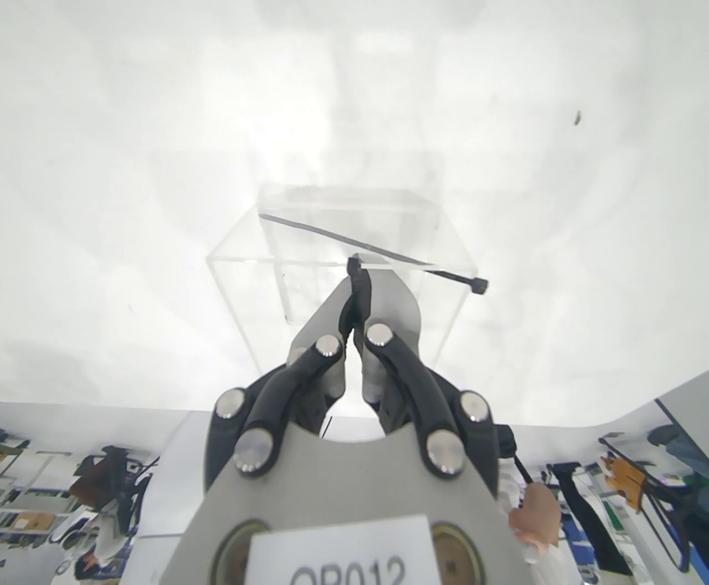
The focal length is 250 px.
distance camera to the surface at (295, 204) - 4.4 inches
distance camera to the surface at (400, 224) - 4.6 inches
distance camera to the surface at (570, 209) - 4.3 inches
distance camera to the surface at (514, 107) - 3.3 inches
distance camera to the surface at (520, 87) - 3.2 inches
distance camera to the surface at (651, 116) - 3.3 inches
